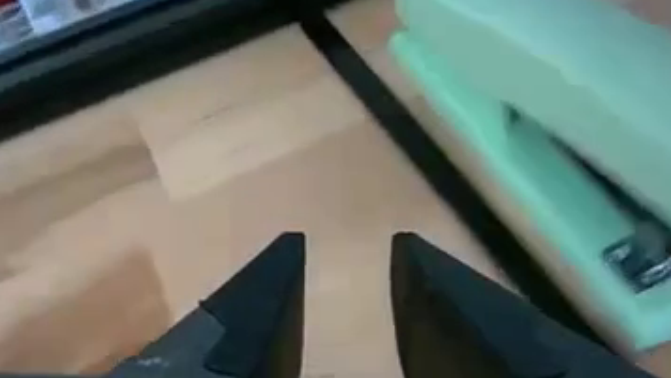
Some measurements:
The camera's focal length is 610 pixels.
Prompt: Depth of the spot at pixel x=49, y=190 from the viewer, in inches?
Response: 7.6 in.

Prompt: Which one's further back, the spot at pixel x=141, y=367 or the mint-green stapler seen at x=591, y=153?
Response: The mint-green stapler seen at x=591, y=153.

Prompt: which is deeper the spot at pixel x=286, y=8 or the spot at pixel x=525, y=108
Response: The spot at pixel x=286, y=8.

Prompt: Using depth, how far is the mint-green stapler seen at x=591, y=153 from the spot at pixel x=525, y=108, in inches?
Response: 0.8 in.

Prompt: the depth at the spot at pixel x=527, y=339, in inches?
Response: 2.8 in.

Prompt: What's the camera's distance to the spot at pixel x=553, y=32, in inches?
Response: 6.0 in.

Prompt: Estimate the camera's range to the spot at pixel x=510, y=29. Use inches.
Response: 6.2 in.

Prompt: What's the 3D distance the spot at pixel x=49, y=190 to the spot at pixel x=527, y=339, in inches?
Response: 6.7 in.

